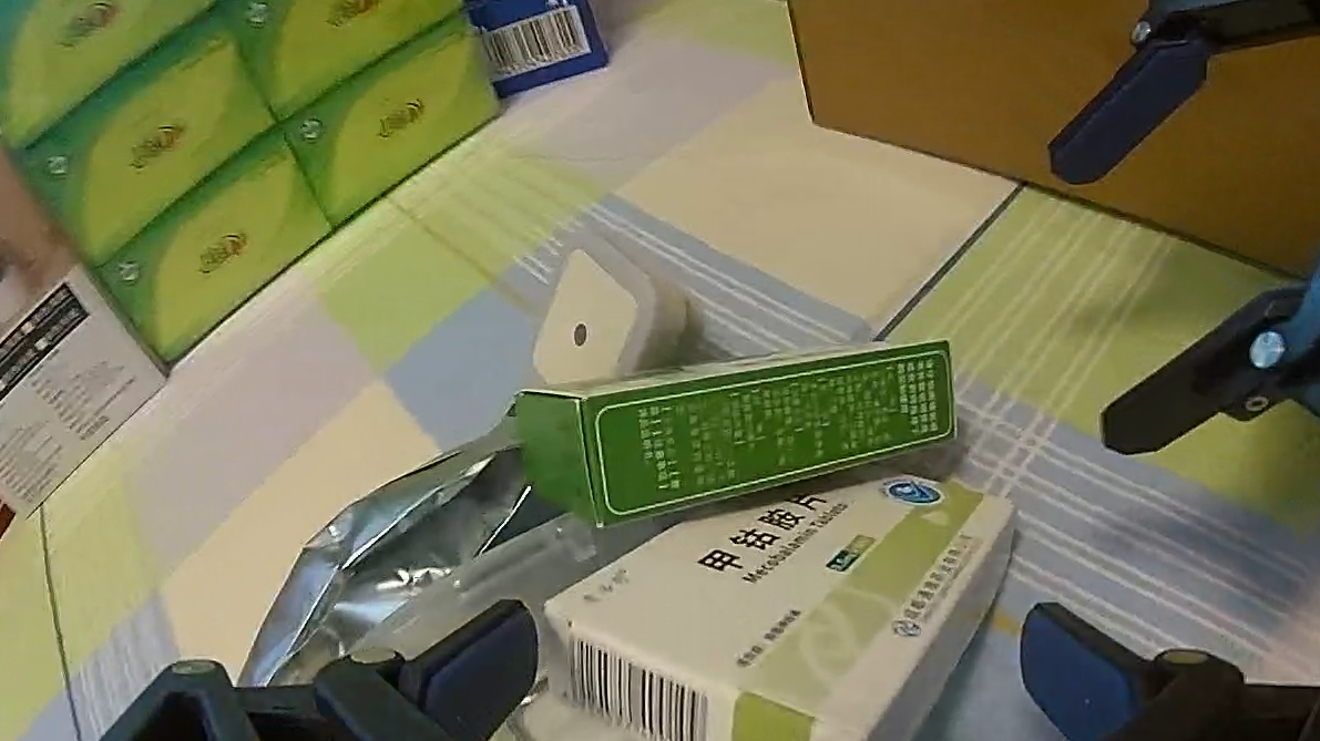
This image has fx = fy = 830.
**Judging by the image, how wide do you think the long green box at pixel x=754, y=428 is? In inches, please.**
approx. 1.3 in

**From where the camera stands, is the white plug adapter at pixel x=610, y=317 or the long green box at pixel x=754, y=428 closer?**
the long green box

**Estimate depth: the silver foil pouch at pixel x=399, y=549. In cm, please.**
approx. 22.3 cm

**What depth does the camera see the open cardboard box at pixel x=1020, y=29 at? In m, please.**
approx. 0.294 m

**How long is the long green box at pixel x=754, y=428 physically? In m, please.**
approx. 0.124 m

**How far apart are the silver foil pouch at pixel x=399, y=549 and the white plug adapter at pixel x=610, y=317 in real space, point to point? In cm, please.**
approx. 10.1 cm

